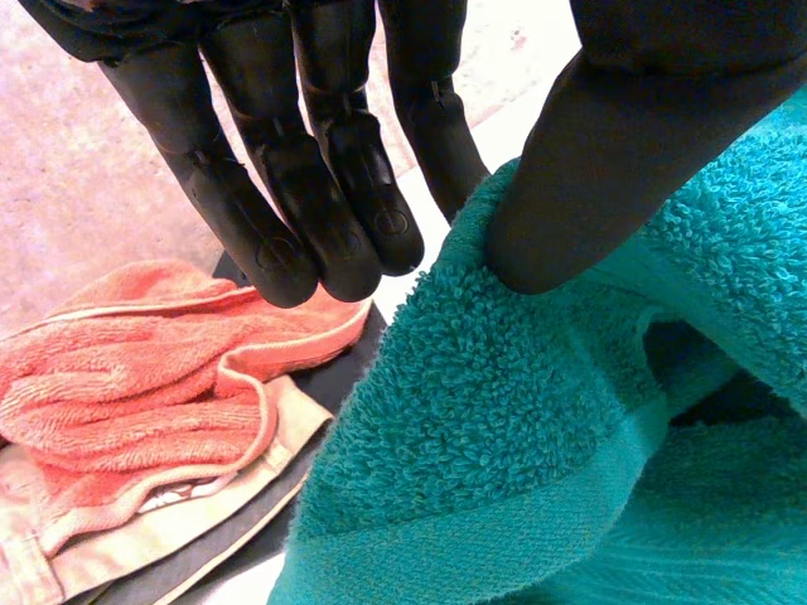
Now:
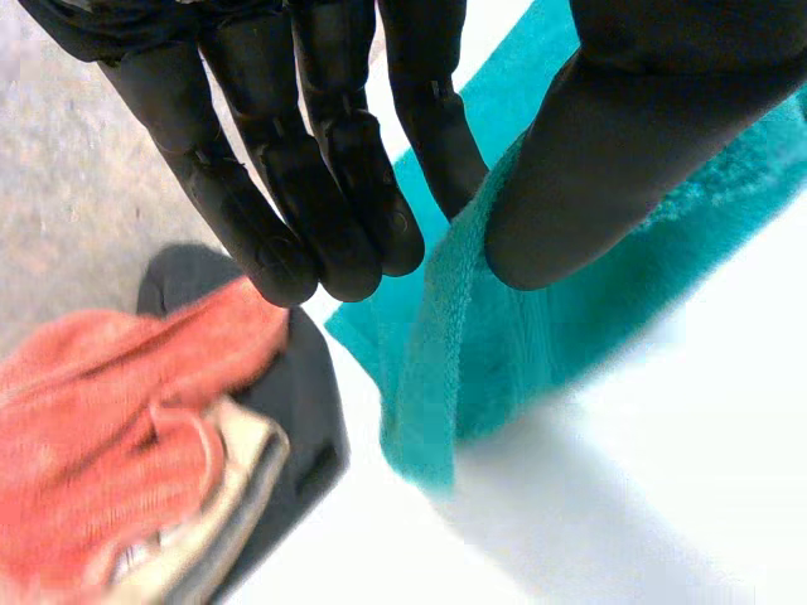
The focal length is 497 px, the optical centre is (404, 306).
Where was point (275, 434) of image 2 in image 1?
[328, 421]
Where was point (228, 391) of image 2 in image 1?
[293, 370]
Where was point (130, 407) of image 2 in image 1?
[201, 354]
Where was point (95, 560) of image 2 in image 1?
[129, 487]
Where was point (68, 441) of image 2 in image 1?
[140, 367]
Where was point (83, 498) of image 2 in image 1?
[136, 425]
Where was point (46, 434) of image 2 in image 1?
[123, 354]
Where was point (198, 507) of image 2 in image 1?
[236, 470]
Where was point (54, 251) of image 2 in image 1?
[161, 196]
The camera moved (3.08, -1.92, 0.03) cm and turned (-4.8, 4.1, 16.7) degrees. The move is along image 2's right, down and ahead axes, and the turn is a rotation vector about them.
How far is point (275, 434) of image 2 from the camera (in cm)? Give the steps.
Match in image 1: (328, 421)
Lens distortion: small
With the camera's turn undone = (328, 421) rotated by (4.8, -4.1, -16.7) degrees = (324, 401)
Disparity in x = 324 − 275 = 49 px
Pixels from centre = 324 − 404 = -80 px
Depth = (focal length × move right − pixels from centre × move ahead) ÷ disparity = (497 × 3.08 − (-80) × 0.03) ÷ 49 = (1530.76 − (-2.4)) ÷ 49 = 1533.16 ÷ 49 = 31.3 cm
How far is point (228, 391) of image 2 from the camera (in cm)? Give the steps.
Match in image 1: (293, 370)
Lens distortion: small
With the camera's turn undone = (293, 370) rotated by (4.8, -4.1, -16.7) degrees = (274, 364)
Disparity in x = 274 − 228 = 46 px
Pixels from centre = 274 − 404 = -130 px
Depth = (focal length × move right − pixels from centre × move ahead) ÷ disparity = (497 × 3.08 − (-130) × 0.03) ÷ 46 = (1530.76 − (-3.9)) ÷ 46 = 1534.66 ÷ 46 = 33.4 cm
